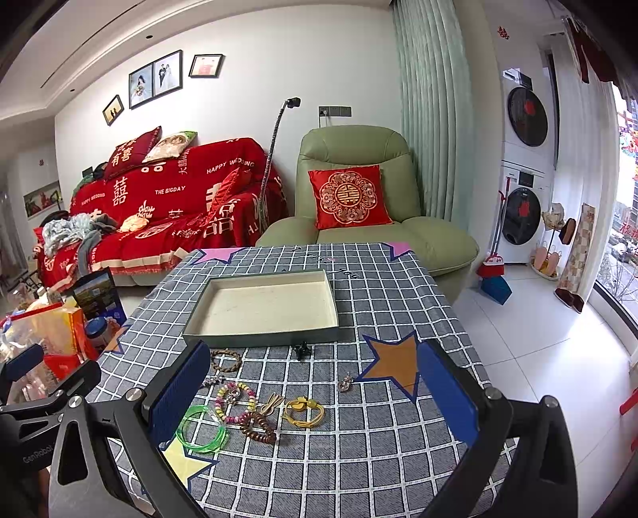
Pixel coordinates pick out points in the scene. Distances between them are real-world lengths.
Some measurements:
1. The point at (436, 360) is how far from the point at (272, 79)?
roughly 2.153 m
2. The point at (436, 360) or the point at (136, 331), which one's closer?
the point at (436, 360)
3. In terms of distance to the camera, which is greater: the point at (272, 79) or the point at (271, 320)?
the point at (272, 79)
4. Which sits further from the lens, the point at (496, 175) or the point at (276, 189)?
the point at (276, 189)
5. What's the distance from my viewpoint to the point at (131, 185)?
roughly 1.629 m
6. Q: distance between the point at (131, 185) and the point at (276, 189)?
roughly 1.354 m
